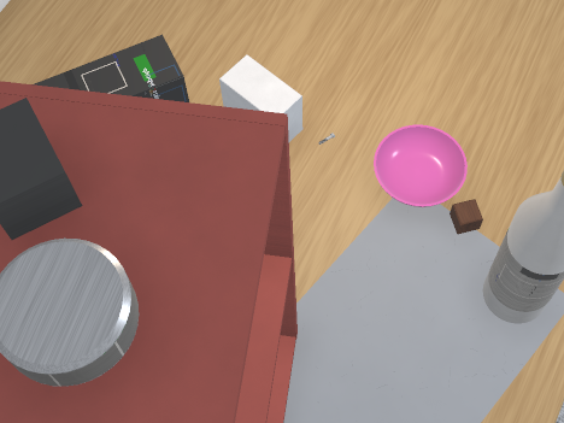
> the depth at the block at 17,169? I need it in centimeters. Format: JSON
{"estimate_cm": 55.9}
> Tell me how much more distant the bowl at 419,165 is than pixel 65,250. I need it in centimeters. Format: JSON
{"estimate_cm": 59.0}
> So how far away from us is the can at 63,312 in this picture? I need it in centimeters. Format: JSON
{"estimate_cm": 52.9}
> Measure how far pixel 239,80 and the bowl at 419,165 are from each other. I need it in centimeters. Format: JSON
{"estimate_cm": 25.3}
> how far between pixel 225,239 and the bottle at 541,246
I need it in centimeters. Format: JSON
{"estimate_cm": 40.8}
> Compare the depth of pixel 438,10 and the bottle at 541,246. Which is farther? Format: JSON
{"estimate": "pixel 438,10"}
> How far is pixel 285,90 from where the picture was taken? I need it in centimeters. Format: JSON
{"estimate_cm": 110.2}
